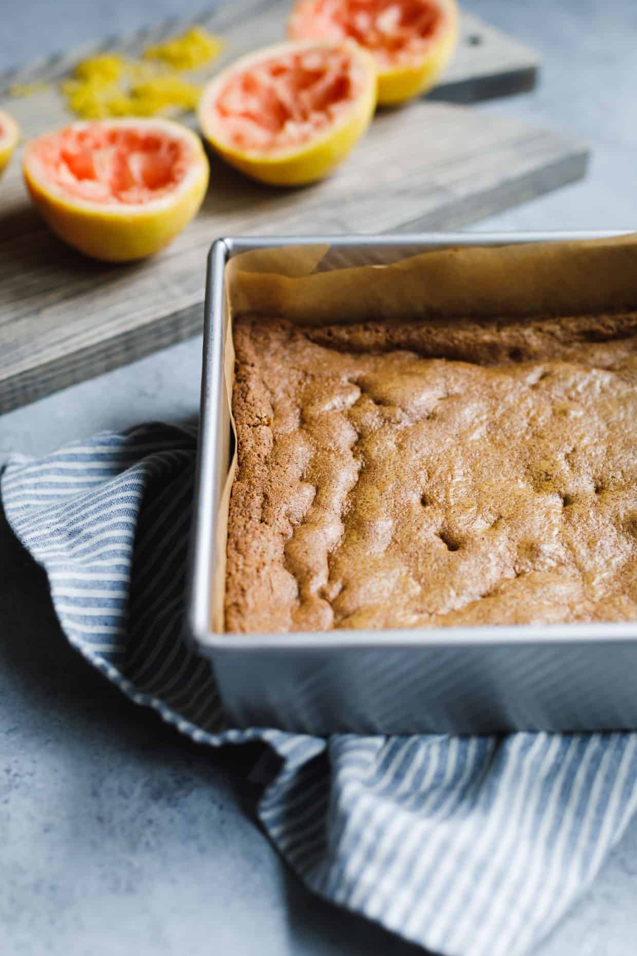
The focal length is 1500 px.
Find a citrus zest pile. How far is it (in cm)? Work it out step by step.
Location: (142, 78)
Opposite edges: (67, 103), (218, 54)
Size in the image = √((218 - 67)² + (103 - 54)²) = 159 px
Physical size ≈ 10.0 cm
Distance = focal length × physical size / size in the image = 1500 × 10.0 / 159 = 94.3 cm
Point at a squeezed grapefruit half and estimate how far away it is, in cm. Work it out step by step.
Location: (116, 184)
Opposite edges: (26, 185), (206, 182)
Size in the image = √((206 - 26)² + (185 - 182)²) = 180 px
Physical size ≈ 9.6 cm
Distance = focal length × physical size / size in the image = 1500 × 9.6 / 180 = 80.0 cm
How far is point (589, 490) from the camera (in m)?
0.665
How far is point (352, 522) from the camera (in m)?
0.656
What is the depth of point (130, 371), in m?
0.795
